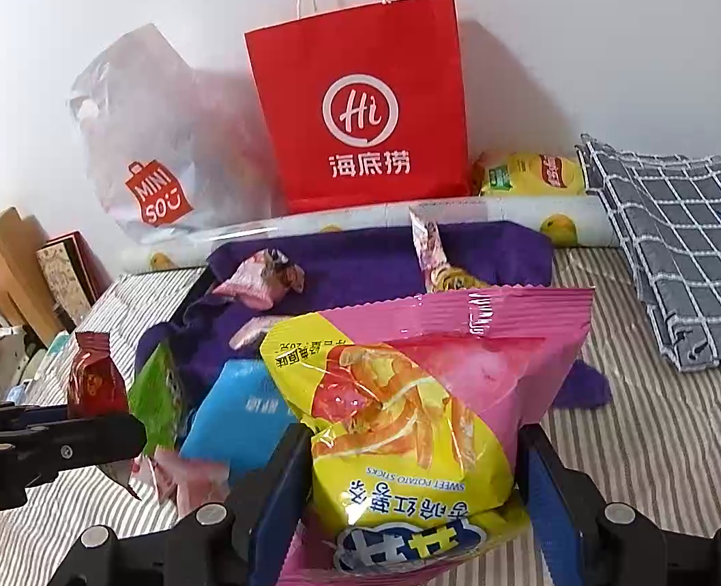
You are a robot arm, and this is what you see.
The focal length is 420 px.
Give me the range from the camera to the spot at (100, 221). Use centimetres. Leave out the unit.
74.5
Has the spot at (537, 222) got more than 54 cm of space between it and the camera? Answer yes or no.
No
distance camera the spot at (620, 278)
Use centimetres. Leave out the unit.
36.8
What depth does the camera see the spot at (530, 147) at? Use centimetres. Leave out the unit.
51.5
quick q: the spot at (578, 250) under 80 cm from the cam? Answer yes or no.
Yes
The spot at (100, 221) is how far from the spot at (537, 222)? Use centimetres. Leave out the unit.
80.5
